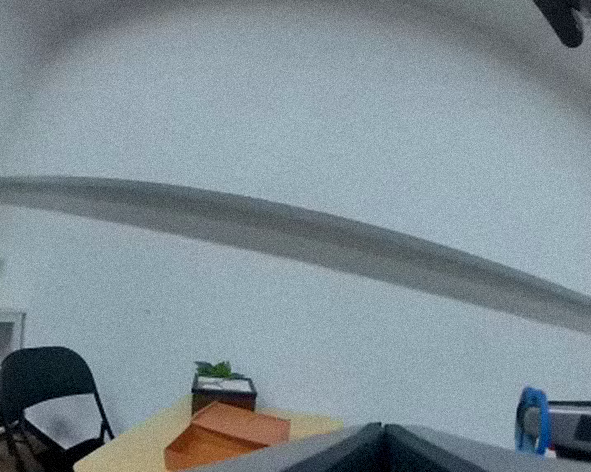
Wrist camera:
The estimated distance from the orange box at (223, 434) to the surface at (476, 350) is 1045 millimetres.
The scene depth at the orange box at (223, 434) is 552 millimetres.
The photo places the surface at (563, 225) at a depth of 787 millimetres.
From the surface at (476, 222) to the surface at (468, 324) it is 463 millimetres.
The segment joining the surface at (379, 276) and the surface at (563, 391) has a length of 1272 millimetres.
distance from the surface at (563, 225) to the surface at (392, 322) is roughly 1025 millimetres
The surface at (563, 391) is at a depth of 631 millimetres.
